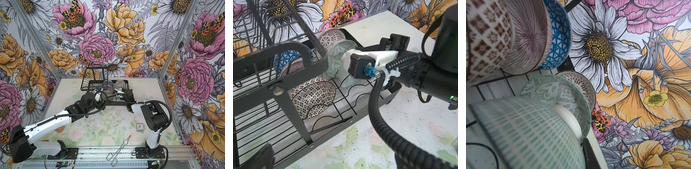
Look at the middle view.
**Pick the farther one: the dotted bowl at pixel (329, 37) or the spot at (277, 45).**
the dotted bowl at pixel (329, 37)

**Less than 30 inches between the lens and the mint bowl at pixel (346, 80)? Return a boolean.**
true

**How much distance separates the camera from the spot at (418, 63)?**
~20.9 centimeters

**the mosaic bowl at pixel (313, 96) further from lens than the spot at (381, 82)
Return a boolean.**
true

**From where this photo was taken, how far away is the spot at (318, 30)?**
~55.8 centimeters

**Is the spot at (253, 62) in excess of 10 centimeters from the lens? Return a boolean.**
false

